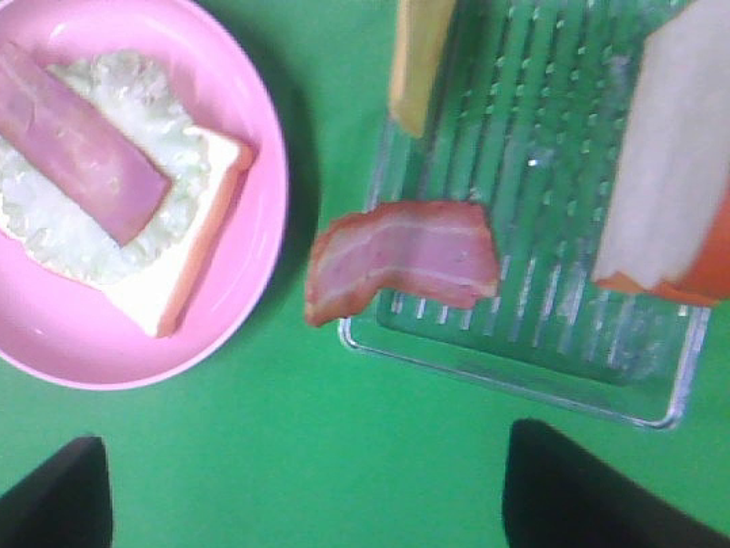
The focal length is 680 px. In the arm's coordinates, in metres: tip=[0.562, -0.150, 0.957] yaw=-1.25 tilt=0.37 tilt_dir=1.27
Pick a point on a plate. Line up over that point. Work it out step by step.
Plate: pixel (54, 326)
Going straight down, the gripper lands at: (420, 301)
Offset right in the image: about -0.194 m
Offset up in the image: about -0.022 m
Image right, in the arm's axes = (cos(yaw), sin(yaw)) = (cos(-1.25), sin(-1.25)) = (0.315, -0.949)
Image up, in the arm's axes = (-sin(yaw), cos(yaw)) = (0.949, 0.315)
Move = offset right * image right + offset up * image up = -0.194 * (0.315, -0.949) + (-0.022) * (0.949, 0.315) = (-0.082, 0.177) m
Goal = tip + move = (0.562, -0.150) + (-0.082, 0.177) = (0.480, 0.027) m
Length of the move = sqrt((-0.082)^2 + 0.177^2) = 0.195 m
Already lined up (within 0.02 m)? 0.195 >= 0.02, so no
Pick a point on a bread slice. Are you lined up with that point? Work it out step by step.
Bread slice: pixel (153, 297)
Going straight down, the gripper lands at: (420, 301)
Offset right in the image: about -0.128 m
Offset up in the image: about -0.002 m
Image right, in the arm's axes = (cos(yaw), sin(yaw)) = (cos(-1.25), sin(-1.25)) = (0.315, -0.949)
Image up, in the arm's axes = (-sin(yaw), cos(yaw)) = (0.949, 0.315)
Move = offset right * image right + offset up * image up = -0.128 * (0.315, -0.949) + (-0.002) * (0.949, 0.315) = (-0.042, 0.121) m
Goal = tip + move = (0.562, -0.150) + (-0.042, 0.121) = (0.520, -0.029) m
Length of the move = sqrt((-0.042)^2 + 0.121^2) = 0.128 m
Lined up (within 0.02 m)? 0.128 >= 0.02, so no
